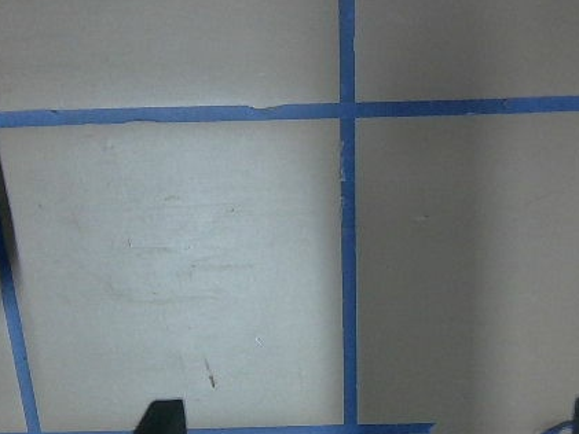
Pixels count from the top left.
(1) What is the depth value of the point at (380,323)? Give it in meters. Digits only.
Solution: 0.447
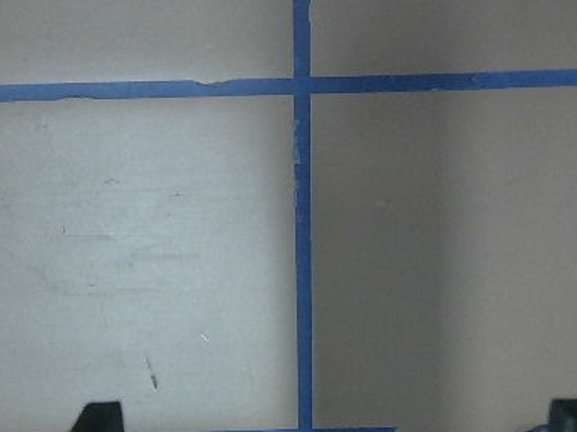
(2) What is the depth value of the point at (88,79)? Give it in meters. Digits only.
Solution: 0.413
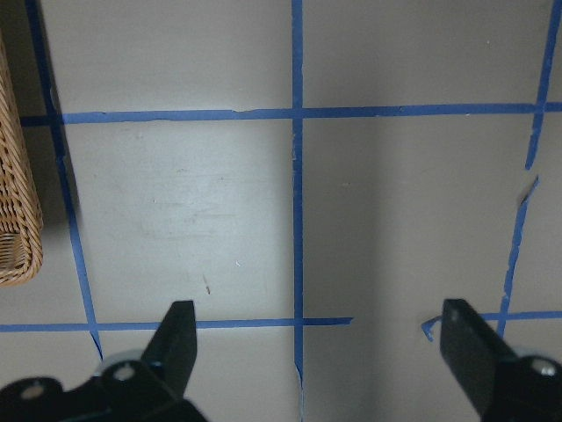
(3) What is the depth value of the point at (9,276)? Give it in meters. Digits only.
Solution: 0.378
